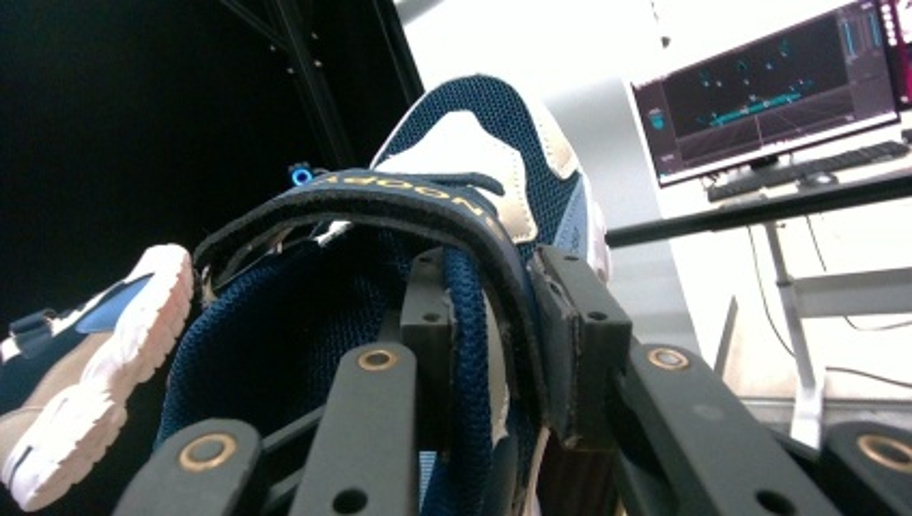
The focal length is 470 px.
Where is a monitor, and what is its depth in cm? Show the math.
Pixel: (792, 91)
Opposite edges: (750, 41), (785, 151)
Size in pixels = √((785 − 750)² + (151 − 41)²) = 115 px
Real size ≈ 33.5 cm
Distance = focal length × real size / size in pixels = 470 × 33.5 / 115 = 136.9 cm
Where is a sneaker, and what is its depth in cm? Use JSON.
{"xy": [80, 355], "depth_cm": 36.8}
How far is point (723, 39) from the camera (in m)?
1.35
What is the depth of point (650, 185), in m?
1.55
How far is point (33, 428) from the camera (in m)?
0.34
